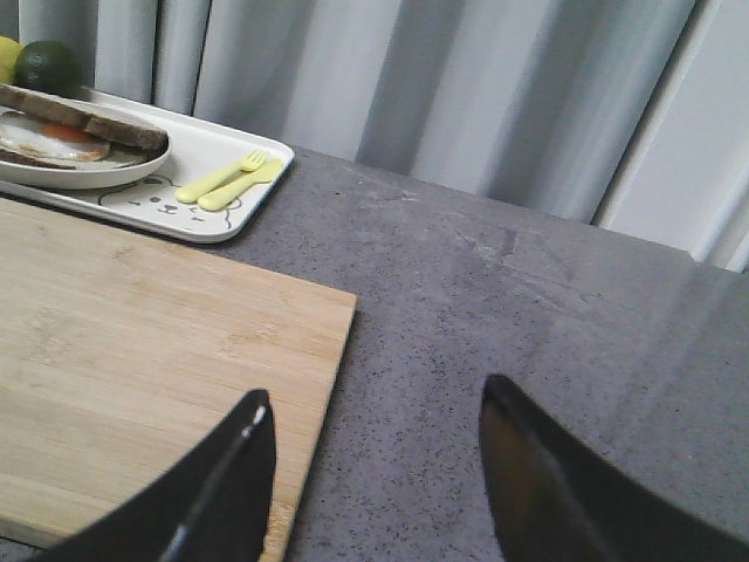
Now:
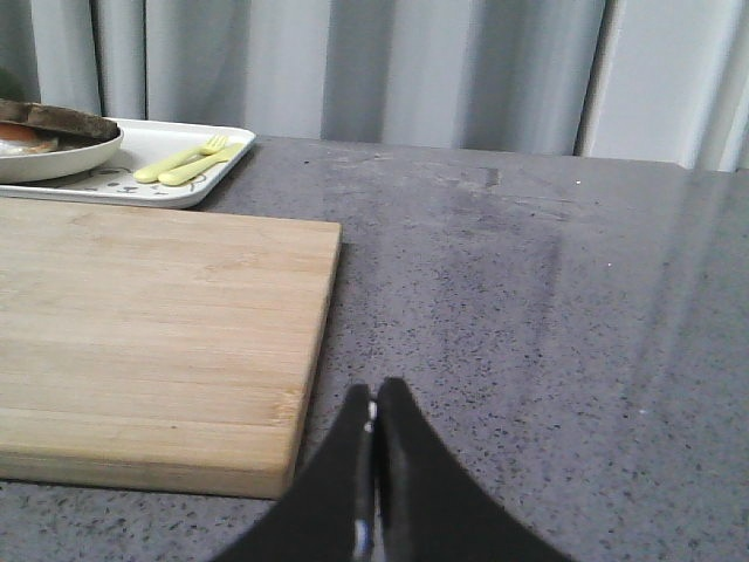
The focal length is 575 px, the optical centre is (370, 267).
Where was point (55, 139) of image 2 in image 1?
[107, 145]
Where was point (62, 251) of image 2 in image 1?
[105, 295]
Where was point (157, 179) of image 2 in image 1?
[196, 201]
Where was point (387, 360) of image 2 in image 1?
[373, 466]
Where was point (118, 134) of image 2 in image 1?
[167, 146]
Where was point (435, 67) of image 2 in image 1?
[478, 115]
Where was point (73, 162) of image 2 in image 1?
[121, 177]
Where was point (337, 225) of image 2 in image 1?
[353, 297]
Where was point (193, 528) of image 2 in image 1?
out of view
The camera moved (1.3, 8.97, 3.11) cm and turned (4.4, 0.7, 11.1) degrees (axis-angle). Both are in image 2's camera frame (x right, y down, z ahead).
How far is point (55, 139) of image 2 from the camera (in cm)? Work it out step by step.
Match in image 1: (107, 145)
Lens distortion: small
With the camera's turn undone = (107, 145) rotated by (-4.4, -0.7, -11.1) degrees = (87, 243)
Disparity in y = 243 - 139 = 104 px
Pixels from centre = 243 - 267 = -24 px
Depth = (focal length · move down - pixels from centre · move ahead) / disparity = (575 · 8.97 - (-24) · 3.11) / 104 = (5157.75 - (-74.64)) / 104 = 5232.39 / 104 = 50.3 cm
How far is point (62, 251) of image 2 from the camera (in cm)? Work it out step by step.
Match in image 1: (105, 295)
Lens distortion: small
With the camera's turn undone = (105, 295) rotated by (-4.4, -0.7, -11.1) degrees = (109, 392)
Disparity in y = 392 - 251 = 141 px
Pixels from centre = 392 - 267 = 125 px
Depth = (focal length · move down - pixels from centre · move ahead) / disparity = (575 · 8.97 - 125 · 3.11) / 141 = (5157.75 - 388.75) / 141 = 4769 / 141 = 33.8 cm
